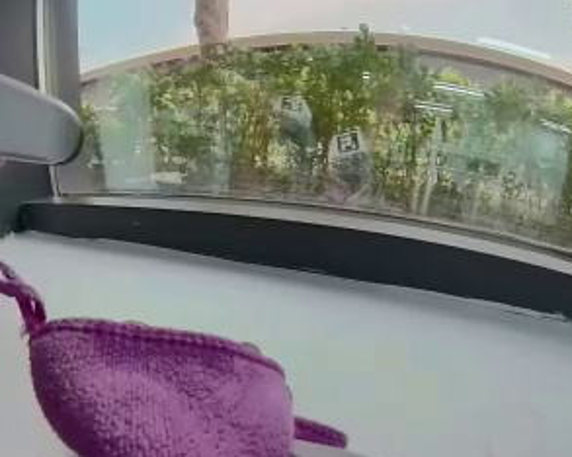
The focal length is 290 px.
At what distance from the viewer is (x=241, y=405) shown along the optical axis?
0.072m

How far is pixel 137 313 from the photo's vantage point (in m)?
0.215

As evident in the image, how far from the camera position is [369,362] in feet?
0.619

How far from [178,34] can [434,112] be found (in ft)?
1.128

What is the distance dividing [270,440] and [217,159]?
383mm

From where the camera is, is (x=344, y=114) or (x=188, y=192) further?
(x=188, y=192)

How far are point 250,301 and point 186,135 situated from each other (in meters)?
0.278

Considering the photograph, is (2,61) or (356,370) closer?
(356,370)

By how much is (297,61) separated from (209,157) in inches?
6.64

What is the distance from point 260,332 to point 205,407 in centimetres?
14.6

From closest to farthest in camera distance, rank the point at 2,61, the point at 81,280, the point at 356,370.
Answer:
1. the point at 356,370
2. the point at 81,280
3. the point at 2,61

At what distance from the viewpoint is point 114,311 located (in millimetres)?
213

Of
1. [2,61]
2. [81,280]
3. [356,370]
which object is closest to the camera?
[356,370]

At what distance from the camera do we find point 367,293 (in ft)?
0.910

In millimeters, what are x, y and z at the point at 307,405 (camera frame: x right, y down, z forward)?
(16, 99, 151)

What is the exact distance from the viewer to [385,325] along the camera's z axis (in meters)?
0.231

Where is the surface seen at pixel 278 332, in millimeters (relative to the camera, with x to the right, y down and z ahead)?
(-4, 77, 211)

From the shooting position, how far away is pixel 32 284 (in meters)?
0.240

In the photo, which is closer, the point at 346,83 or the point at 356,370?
the point at 356,370

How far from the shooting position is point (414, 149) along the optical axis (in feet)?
1.154

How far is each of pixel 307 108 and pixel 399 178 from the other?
137 mm

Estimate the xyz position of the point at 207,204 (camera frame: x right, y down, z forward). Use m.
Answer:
(-0.096, -0.032, 0.361)

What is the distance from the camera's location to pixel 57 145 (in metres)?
0.093
